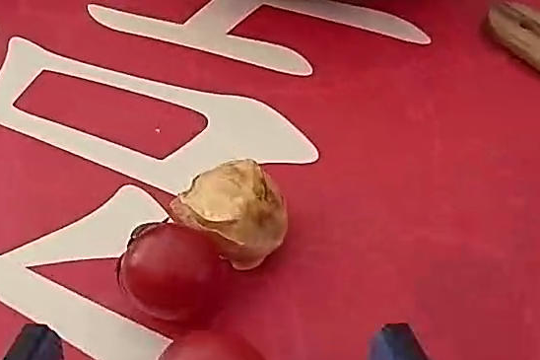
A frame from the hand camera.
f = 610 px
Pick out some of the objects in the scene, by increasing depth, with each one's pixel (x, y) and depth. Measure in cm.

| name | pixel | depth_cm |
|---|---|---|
| red cherry tomato | [171, 271] | 13.8 |
| brown dried fruit | [236, 203] | 14.4 |

